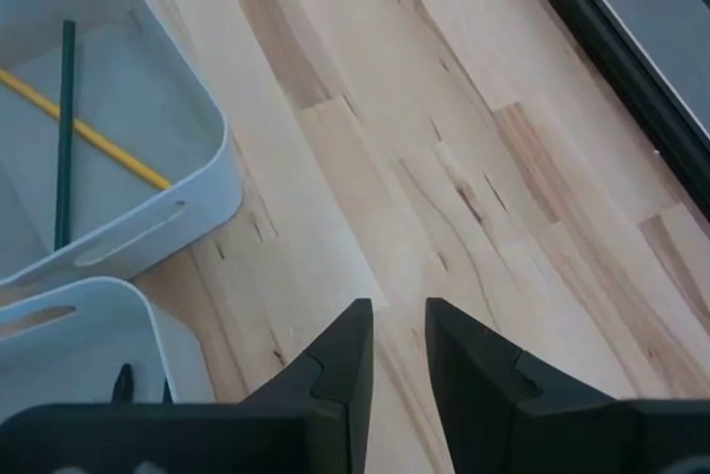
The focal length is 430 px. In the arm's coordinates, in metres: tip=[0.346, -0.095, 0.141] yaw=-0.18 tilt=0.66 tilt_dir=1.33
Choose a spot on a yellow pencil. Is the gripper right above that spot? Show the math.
Yellow pencil: at (92, 132)
Going straight down, the gripper lands at: (362, 345)
Error right in the picture ≈ -0.183 m
Error up in the picture ≈ 0.138 m
Picture right, in the arm's axes = (cos(yaw), sin(yaw)) = (cos(-0.18), sin(-0.18)) = (0.984, -0.179)
Picture up, in the arm's axes = (-sin(yaw), cos(yaw)) = (0.179, 0.984)
Move = error right * picture right + error up * picture up = -0.183 * (0.984, -0.179) + 0.138 * (0.179, 0.984) = (-0.155, 0.169) m
New position = tip + move = (0.346, -0.095) + (-0.155, 0.169) = (0.191, 0.074) m
Length of the move = sqrt((-0.155)^2 + 0.169^2) = 0.229 m
Lined up (within 0.02 m)? 0.229 >= 0.02, so no
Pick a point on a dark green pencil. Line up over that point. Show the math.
Dark green pencil: at (63, 145)
Going straight down, the gripper lands at: (362, 345)
Error right in the picture ≈ -0.200 m
Error up in the picture ≈ 0.127 m
Picture right, in the arm's axes = (cos(yaw), sin(yaw)) = (cos(-0.18), sin(-0.18)) = (0.984, -0.179)
Picture up, in the arm's axes = (-sin(yaw), cos(yaw)) = (0.179, 0.984)
Move = error right * picture right + error up * picture up = -0.200 * (0.984, -0.179) + 0.127 * (0.179, 0.984) = (-0.174, 0.161) m
New position = tip + move = (0.346, -0.095) + (-0.174, 0.161) = (0.172, 0.066) m
Length of the move = sqrt((-0.174)^2 + 0.161^2) = 0.237 m
Lined up to begin with (within 0.02 m)? 0.237 >= 0.02, so no
